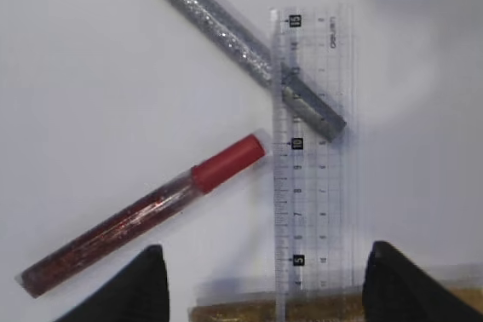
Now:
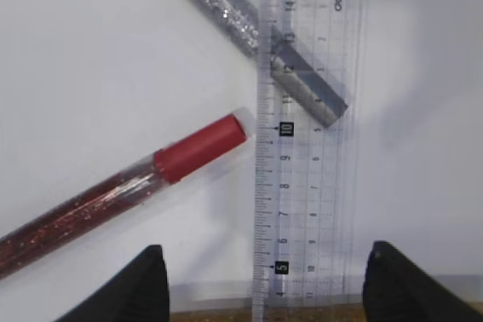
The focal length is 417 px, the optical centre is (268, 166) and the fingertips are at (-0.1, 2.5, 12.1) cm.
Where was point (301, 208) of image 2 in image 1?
[312, 209]
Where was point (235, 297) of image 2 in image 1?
[263, 288]
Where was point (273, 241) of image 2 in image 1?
[291, 238]
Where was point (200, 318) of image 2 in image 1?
[232, 307]
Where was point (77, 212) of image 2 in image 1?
[130, 220]
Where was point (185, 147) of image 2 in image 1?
[215, 163]
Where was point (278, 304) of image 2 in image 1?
[297, 292]
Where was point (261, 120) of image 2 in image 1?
[276, 137]
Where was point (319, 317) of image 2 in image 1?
[332, 303]
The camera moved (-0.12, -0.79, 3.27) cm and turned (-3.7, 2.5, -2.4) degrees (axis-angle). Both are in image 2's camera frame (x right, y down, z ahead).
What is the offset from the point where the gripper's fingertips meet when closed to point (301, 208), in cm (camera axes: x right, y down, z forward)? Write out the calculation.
Same point in image 1: (312, 209)
Lens distortion: small
With the camera's turn undone = (312, 209) rotated by (3.7, -2.5, 2.4) degrees = (292, 183)
Parallax in y = 183 - 208 = -25 px
Pixels from centre = 183 - 166 = 17 px
Depth = (focal length × move down - pixels from centre × move ahead) / parallax = (417 × (-0.79) - 17 × 3.27) / (-25) = (-329.43 - 55.59) / (-25) = -385.02 / (-25) = 15.4 cm
Right of the camera = (x - centre x) × depth / focal length = (301 - 268) × 15.4 / 417 = 1.2 cm
Down from the camera = (y - centre y) × depth / focal length = (208 - 166) × 15.4 / 417 = 1.6 cm
From the fingertips = (right, down, depth) - fingertips = (1.2, 1.6, 15.4) - (-0.1, 2.5, 12.1) = (1.3, -0.9, 3.3) cm
If I closed now, would that point be between the fingertips? no
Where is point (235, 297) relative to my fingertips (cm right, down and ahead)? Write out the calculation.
Same point in image 1: (263, 288)
Lens distortion: small
With the camera's turn undone = (263, 288) rotated by (3.7, -2.5, 2.4) degrees = (241, 259)
Parallax in y = 259 - 297 = -38 px
Pixels from centre = 259 - 166 = 93 px
Depth = (focal length × move down - pixels from centre × move ahead) / parallax = (417 × (-0.79) - 93 × 3.27) / (-38) = (-329.43 - 304.11) / (-38) = -633.54 / (-38) = 16.7 cm
Right of the camera = (x - centre x) × depth / focal length = (235 - 268) × 16.7 / 417 = -1.3 cm
Down from the camera = (y - centre y) × depth / focal length = (297 - 166) × 16.7 / 417 = 5.2 cm
From the fingertips = (right, down, depth) - fingertips = (-1.3, 5.2, 16.7) - (-0.1, 2.5, 12.1) = (-1.2, 2.7, 4.6) cm
If I closed now, would that point be between the fingertips? no
